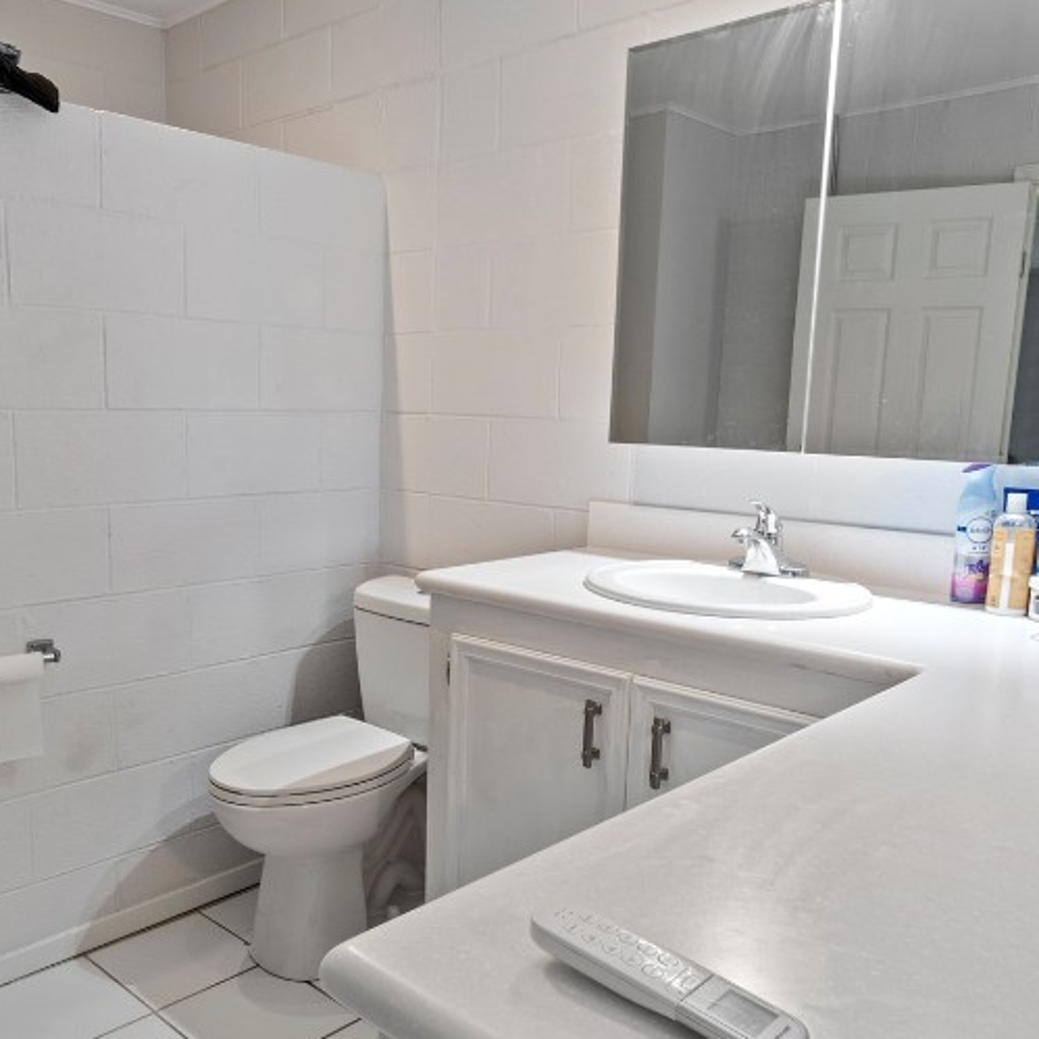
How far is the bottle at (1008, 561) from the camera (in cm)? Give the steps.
Edges: (1018, 494), (1008, 614)
Actual size ≈ 19.7 cm
Size in pixels = sqrt((1018 - 1008)^2 + (614 - 494)^2) = 120 px
Focal length ≈ 1000 px
Depth = focal length * actual size / size in pixels = 1000 * 19.7 / 120 = 164.2 cm
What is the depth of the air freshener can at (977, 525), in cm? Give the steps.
Edges: (981, 463), (970, 606)
Actual size ≈ 23.8 cm
Size in pixels = sqrt((981 - 970)^2 + (606 - 463)^2) = 143 px
Depth = focal length * actual size / size in pixels = 1000 * 23.8 / 143 = 166.4 cm
